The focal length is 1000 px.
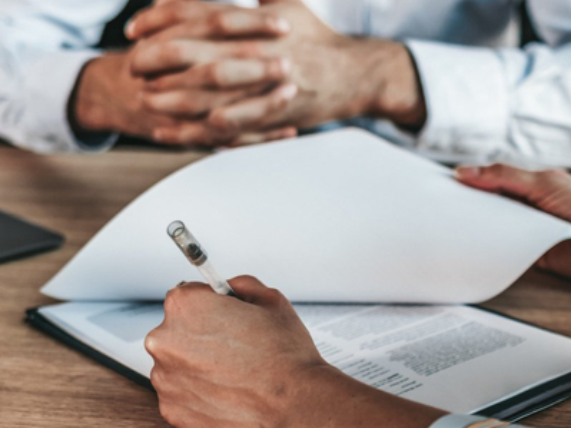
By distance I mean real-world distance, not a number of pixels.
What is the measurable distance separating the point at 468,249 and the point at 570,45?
24.2 inches

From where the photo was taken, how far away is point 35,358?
67 centimetres

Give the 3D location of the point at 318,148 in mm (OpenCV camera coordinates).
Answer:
(27, -54, 821)

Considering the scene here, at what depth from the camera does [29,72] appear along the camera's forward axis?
4.09 feet

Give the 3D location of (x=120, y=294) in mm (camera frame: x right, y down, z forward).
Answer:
(-119, 58, 739)

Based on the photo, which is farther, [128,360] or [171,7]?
[171,7]

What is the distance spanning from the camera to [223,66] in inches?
40.5

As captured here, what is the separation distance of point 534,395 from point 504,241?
179 millimetres

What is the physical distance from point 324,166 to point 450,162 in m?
0.42

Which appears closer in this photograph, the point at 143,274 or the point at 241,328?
the point at 241,328

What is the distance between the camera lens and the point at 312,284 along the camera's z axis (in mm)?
713

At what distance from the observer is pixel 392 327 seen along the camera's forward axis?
2.25 ft

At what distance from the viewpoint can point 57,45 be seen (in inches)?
55.7

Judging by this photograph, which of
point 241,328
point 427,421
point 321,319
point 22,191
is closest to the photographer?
point 427,421

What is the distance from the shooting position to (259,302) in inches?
23.7

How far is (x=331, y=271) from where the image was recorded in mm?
712

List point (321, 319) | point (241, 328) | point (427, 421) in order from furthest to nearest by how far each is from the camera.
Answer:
point (321, 319)
point (241, 328)
point (427, 421)

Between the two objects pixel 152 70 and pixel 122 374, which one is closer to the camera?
pixel 122 374

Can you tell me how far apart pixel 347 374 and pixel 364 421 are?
7 cm

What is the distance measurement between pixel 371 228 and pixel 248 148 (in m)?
0.14

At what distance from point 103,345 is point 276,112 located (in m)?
0.46

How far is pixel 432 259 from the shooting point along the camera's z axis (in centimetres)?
72

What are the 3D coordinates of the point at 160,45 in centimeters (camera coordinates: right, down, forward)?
(-13, -17, 104)
